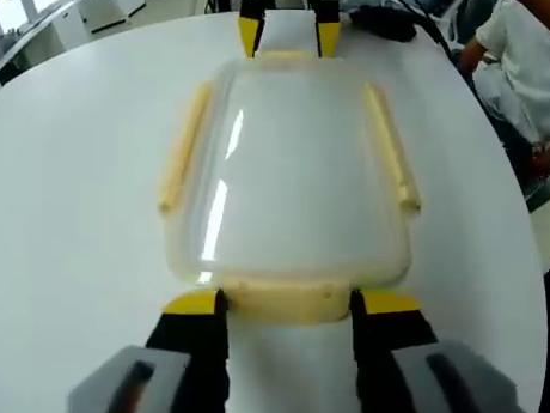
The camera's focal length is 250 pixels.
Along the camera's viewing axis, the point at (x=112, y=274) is 5.3 inches out.
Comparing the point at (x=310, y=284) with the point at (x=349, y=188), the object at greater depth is the point at (x=349, y=188).
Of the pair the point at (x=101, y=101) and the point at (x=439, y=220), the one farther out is the point at (x=101, y=101).
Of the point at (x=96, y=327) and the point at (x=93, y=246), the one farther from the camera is the point at (x=93, y=246).
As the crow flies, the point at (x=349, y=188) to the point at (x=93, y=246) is 7.1 inches.
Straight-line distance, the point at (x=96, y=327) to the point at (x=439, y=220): 9.1 inches.
